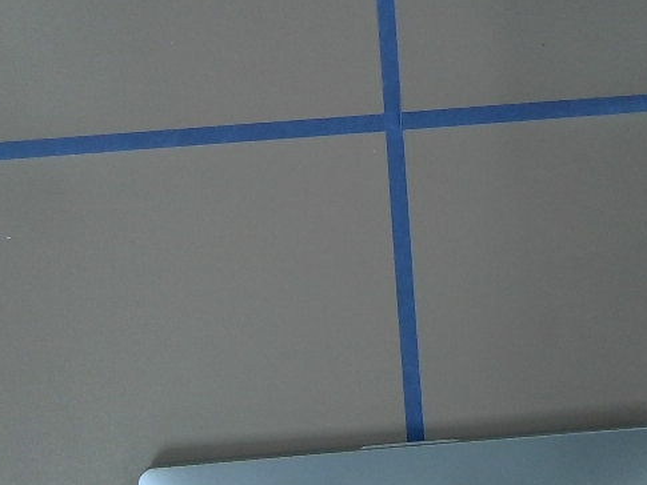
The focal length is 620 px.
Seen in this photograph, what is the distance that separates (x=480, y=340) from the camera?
0.35 meters

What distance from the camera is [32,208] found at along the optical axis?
343 mm

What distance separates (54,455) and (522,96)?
329 mm

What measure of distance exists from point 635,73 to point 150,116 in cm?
26.8

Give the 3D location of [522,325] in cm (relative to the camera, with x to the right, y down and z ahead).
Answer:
(11.1, 4.6, 34.8)

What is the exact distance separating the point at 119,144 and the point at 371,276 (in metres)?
0.16

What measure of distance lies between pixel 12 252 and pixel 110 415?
106 millimetres

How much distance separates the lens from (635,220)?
345 millimetres

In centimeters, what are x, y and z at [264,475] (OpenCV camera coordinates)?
(-3.2, 12.7, 34.4)

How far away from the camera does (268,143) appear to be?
341 mm

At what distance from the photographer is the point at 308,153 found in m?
0.34

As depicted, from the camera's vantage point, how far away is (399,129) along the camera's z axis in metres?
0.34

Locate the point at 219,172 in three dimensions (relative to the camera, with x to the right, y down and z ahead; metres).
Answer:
(-0.058, -0.039, 0.342)

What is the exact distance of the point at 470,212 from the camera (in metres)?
0.34

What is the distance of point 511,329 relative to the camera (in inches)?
13.71

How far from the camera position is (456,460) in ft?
1.13

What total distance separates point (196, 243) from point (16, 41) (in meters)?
0.15

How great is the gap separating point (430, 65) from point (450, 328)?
14.6cm
